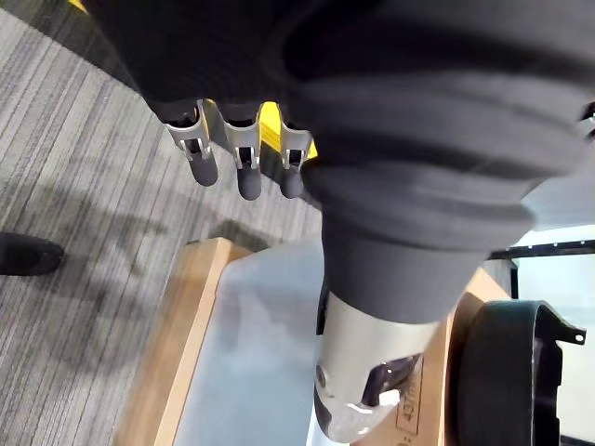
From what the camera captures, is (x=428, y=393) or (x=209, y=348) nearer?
(x=428, y=393)

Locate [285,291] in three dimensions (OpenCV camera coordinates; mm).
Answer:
(-22, 74, 347)

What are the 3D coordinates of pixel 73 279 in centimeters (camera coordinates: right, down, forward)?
(-41.2, 8.5, 50.6)

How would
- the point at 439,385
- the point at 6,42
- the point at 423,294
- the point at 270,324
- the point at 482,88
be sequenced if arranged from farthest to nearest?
the point at 6,42
the point at 270,324
the point at 439,385
the point at 423,294
the point at 482,88

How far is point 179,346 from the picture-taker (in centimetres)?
49.7

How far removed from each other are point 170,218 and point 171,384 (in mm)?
328

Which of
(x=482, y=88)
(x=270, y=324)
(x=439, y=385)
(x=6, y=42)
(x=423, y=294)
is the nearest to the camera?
(x=482, y=88)

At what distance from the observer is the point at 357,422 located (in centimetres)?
9.9

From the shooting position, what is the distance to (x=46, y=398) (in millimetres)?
464

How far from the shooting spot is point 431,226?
0.06m

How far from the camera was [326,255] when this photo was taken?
0.256 feet

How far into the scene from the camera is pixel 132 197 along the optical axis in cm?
57.7

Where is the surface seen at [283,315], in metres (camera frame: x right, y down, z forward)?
(-0.025, 0.100, 0.336)

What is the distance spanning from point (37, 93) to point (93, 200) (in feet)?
0.67

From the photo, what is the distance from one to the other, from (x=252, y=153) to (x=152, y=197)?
527mm

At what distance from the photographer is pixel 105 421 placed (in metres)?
0.51

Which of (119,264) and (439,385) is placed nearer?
(439,385)

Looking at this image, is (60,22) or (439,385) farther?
(60,22)

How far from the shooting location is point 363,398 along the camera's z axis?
0.295ft

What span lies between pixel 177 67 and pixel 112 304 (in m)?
0.60

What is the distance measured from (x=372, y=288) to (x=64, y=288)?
2.031ft

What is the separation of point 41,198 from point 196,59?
23.75 inches

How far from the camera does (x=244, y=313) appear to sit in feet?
1.33
